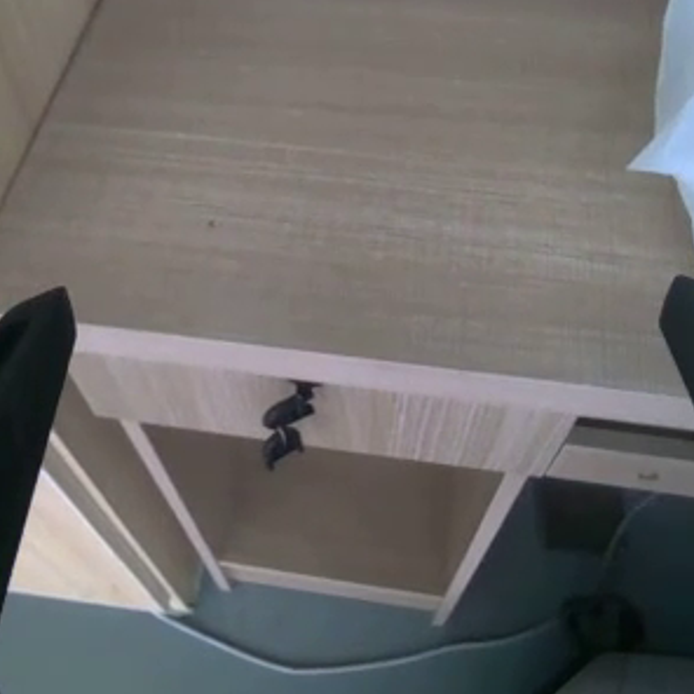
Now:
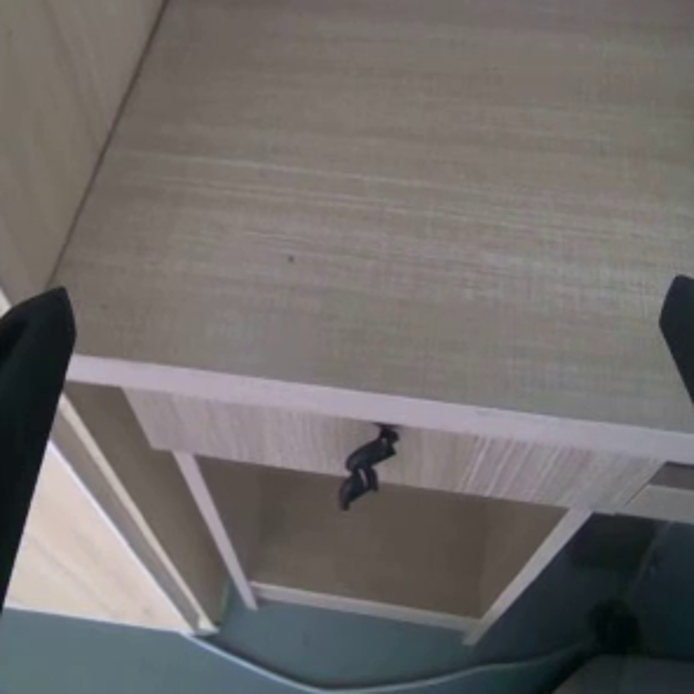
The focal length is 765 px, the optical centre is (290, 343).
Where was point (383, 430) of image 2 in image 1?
[299, 387]
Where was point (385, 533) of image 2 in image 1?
[353, 513]
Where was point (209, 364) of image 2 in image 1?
[127, 322]
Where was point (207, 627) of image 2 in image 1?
[179, 607]
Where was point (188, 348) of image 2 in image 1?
[108, 307]
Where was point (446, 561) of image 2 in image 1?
[413, 541]
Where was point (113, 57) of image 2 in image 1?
[48, 34]
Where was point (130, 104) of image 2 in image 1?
[67, 80]
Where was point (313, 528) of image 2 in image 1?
[282, 509]
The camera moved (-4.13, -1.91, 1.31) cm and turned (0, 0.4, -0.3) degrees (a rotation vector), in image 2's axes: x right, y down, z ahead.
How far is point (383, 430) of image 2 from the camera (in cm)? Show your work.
In image 1: (299, 387)
Lens distortion: small
Without the rotation = (299, 387) rotated by (0, -0.4, 0.3) degrees = (293, 387)
Parallax in x = 293 − 383 = -90 px
Pixels from centre = 293 − 290 = 3 px
Depth = (focal length × move right − pixels from centre × move ahead) ÷ parallax = (765 × (-4.13) − 3 × 1.31) ÷ (-90) = (-3159.45 − 3.93) ÷ (-90) = -3163.38 ÷ (-90) = 35.1 cm
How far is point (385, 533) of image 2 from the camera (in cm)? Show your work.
In image 1: (353, 513)
Lens distortion: small
Without the rotation = (353, 513) rotated by (0, -0.4, 0.3) degrees = (347, 513)
Parallax in x = 347 − 385 = -38 px
Pixels from centre = 347 − 290 = 57 px
Depth = (focal length × move right − pixels from centre × move ahead) ÷ parallax = (765 × (-4.13) − 57 × 1.31) ÷ (-38) = (-3159.45 − 74.67) ÷ (-38) = -3234.12 ÷ (-38) = 85.1 cm
